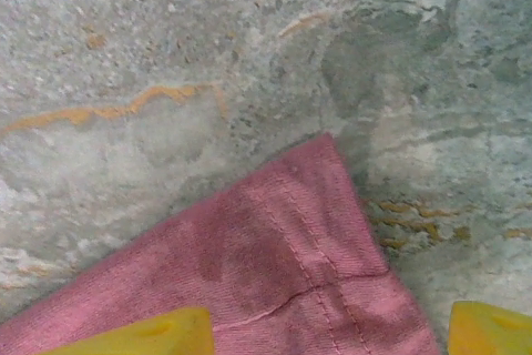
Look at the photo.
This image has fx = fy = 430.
- fingertips to the maroon cloth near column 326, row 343, forward component along the tool axis only in m? Leave out the unit.
= 0.007
- Up or down from the gripper's aim in the wrist cam: how far to the maroon cloth in m? Leave out the unit. Count up as positive.
= -0.013
- how far sideways is the maroon cloth from the tool tip
Use m. Leave out the unit. Use signs: + is right.
= -0.001
